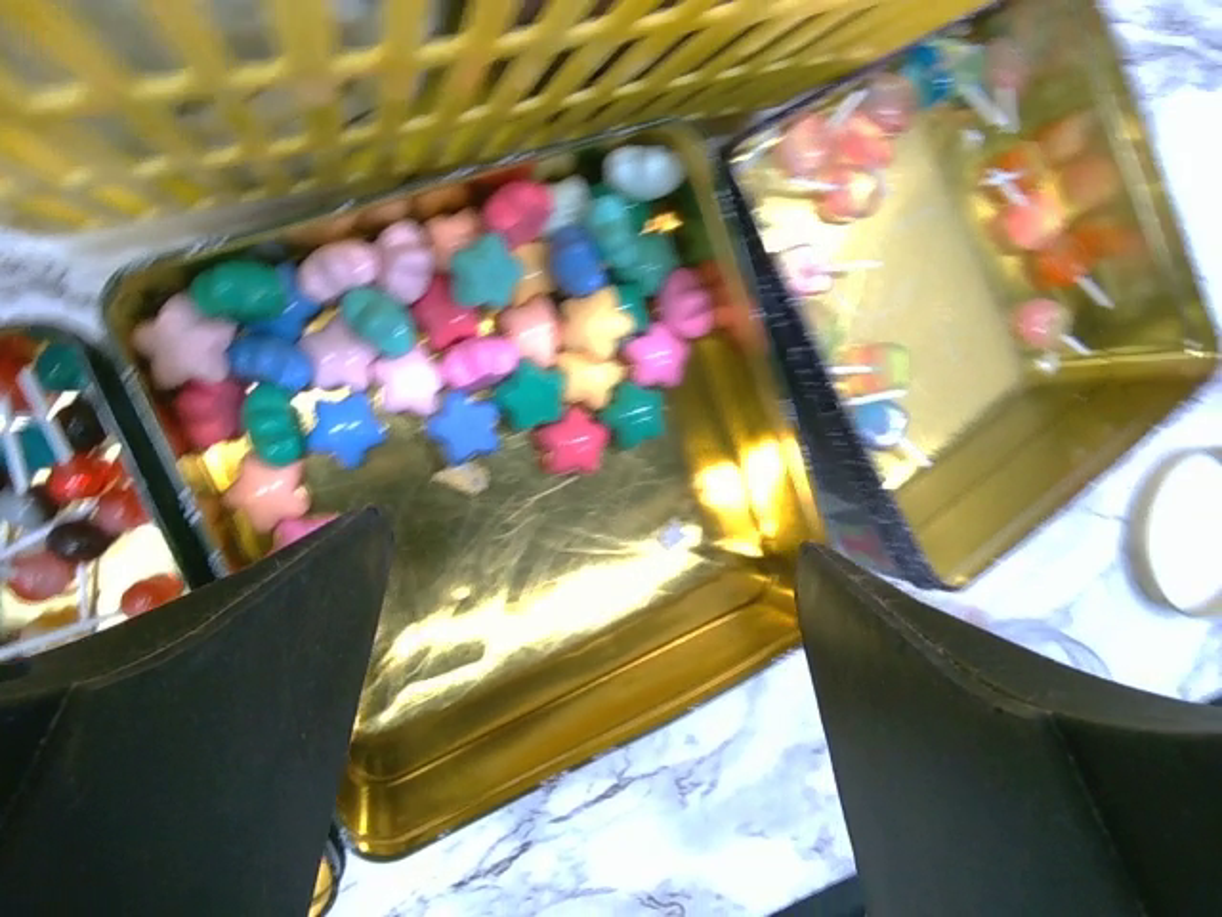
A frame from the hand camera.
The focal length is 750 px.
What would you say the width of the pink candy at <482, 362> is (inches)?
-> 0.6 inches.
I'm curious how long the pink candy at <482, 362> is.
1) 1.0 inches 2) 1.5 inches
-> 1)
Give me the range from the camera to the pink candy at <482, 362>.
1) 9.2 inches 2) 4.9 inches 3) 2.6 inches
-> 1)
